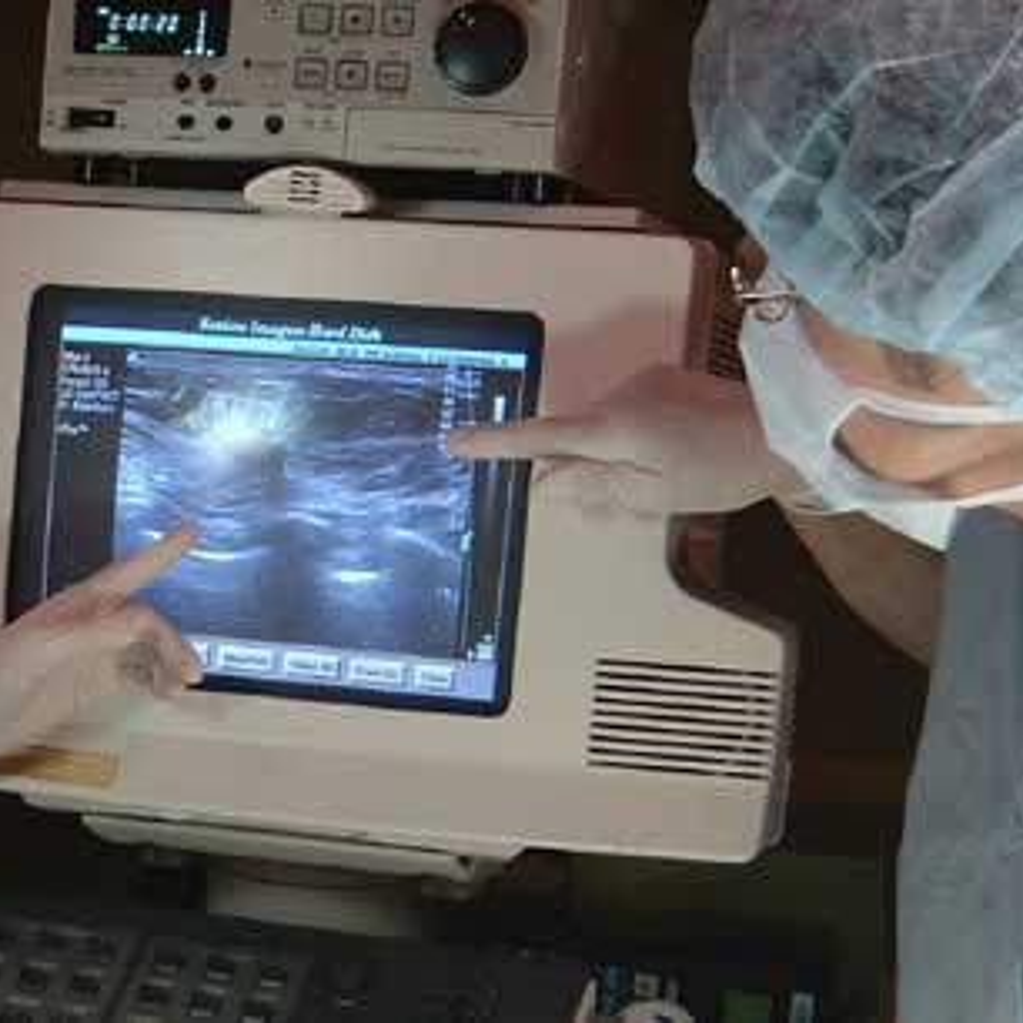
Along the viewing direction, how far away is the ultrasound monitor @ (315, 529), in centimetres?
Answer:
~163 centimetres.
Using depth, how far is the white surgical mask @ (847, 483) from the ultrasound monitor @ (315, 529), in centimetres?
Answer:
~29 centimetres.
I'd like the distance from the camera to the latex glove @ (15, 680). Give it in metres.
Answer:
~1.60 metres.
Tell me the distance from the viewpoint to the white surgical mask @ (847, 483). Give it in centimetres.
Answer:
~144 centimetres.
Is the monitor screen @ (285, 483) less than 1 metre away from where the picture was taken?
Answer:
No.
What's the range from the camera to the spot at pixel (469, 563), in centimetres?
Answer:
~162 centimetres.
